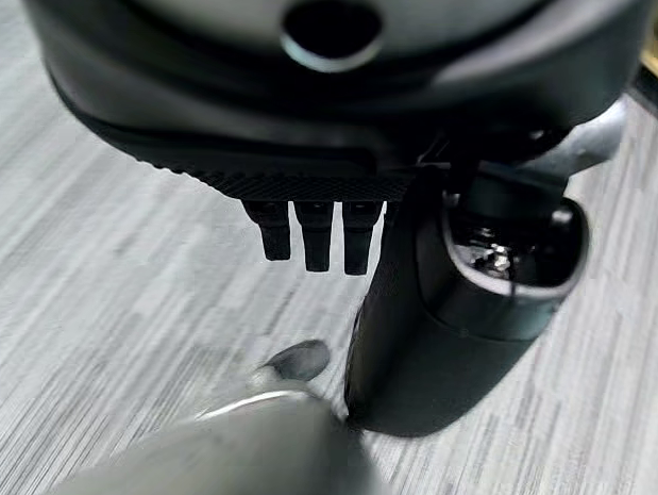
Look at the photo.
[request] From this vantage point, how far off is the surface at (377, 168), in centimetres? A rough figure will do. Digits only.
[reply] 7
[request] Determine the distance from the surface at (377, 168) to the surface at (85, 277). Use centimetres. A rough figure will do. Digits only.
[reply] 64
[request] Find the depth of the surface at (446, 165). Use centimetres. A rough figure will do. Digits only.
[reply] 6
[request] Compute the norm of the vector from the surface at (85, 461) to the surface at (80, 219). Use centimetres. A rough figure will do. Digits only.
[reply] 38
[request] Can you tell how far the surface at (377, 26) is from the camera, in centimetres? A rough figure will do. Digits only.
[reply] 4
[request] I need the actual distance from the surface at (377, 26) to the surface at (41, 369), not the on-screen one. Use centimetres. A rough figure will do. Digits only.
[reply] 68
[request] Estimate the distance between the camera and the surface at (41, 369). Use centimetres. A rough figure will do. Digits only.
[reply] 50
[request] distance camera the surface at (85, 461)
Use centimetres. A rough figure will do. Digits only.
[reply] 48
